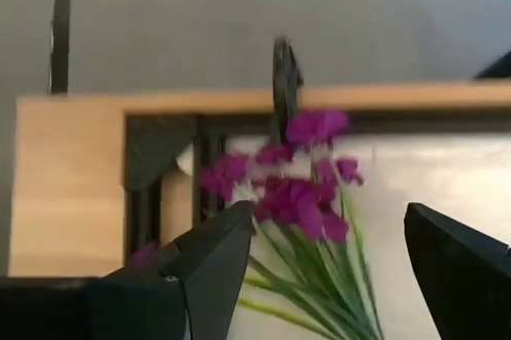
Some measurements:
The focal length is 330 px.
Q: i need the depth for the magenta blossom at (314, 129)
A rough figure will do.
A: Somewhere near 24cm.
